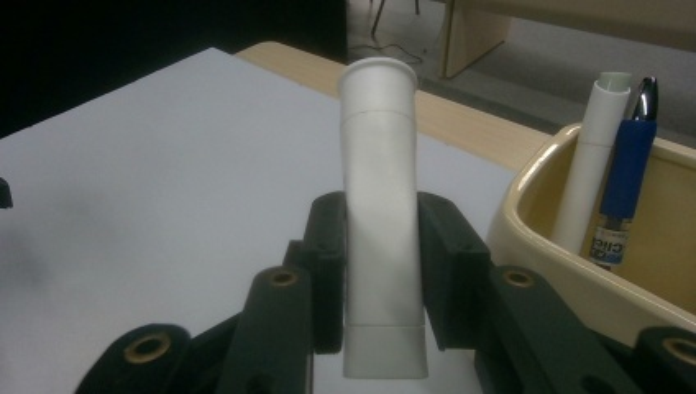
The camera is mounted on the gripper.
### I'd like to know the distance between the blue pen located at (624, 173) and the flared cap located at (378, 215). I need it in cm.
Around 11.3 cm.

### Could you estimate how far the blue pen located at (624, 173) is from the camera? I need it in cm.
Around 14.1 cm.

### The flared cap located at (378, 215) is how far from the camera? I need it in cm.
Around 9.5 cm.

